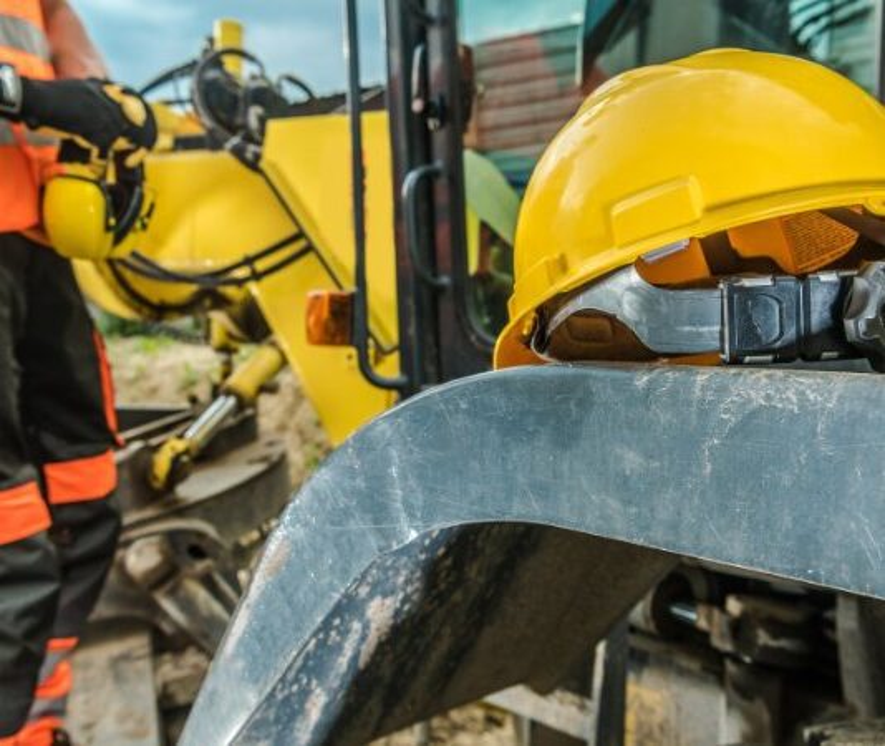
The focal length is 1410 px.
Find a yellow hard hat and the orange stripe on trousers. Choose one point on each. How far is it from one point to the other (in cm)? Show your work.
Yellow hard hat: at (95, 213), depth ≈ 309.3 cm
Orange stripe on trousers: at (80, 479), depth ≈ 328.0 cm
Gap across the image ≈ 60.5 cm
Depth gap = 328.0 - 309.3 = 18.7 cm
Distance = sqrt(gap across the image^2 + depth gap^2) = sqrt(60.5^2 + 18.7^2) = 63.3 cm
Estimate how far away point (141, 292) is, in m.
4.637
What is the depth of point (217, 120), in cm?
433.5
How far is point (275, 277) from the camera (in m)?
4.188
